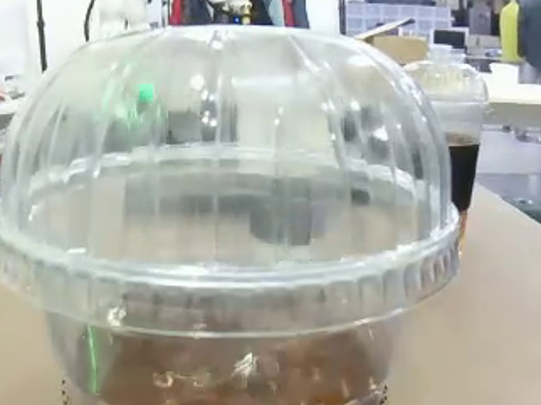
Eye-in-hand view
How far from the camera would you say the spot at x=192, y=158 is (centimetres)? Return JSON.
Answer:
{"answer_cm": 9.0}
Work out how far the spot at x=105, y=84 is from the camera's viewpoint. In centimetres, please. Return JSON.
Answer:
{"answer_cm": 9.6}
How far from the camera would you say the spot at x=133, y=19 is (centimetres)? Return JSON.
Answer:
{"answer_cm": 241.8}
